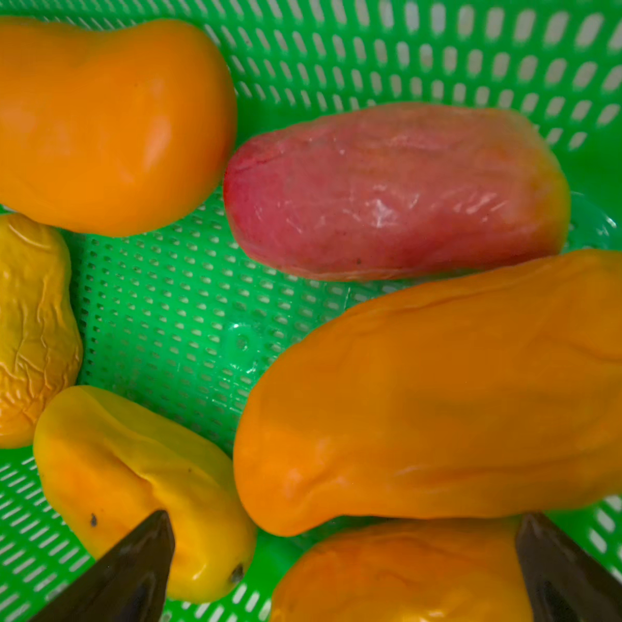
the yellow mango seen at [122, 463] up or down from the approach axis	down
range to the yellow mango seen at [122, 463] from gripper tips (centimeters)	12
